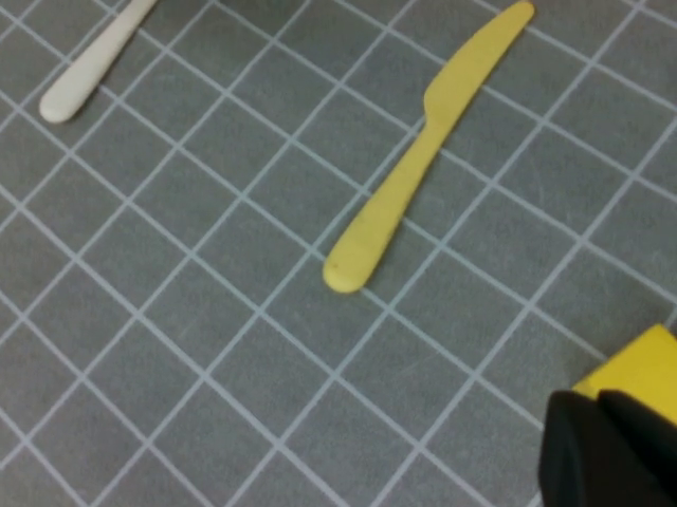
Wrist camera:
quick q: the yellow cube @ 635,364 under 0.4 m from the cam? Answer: yes
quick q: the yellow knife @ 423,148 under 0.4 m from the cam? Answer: yes
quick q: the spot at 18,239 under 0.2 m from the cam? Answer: no
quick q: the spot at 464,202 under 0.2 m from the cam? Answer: no
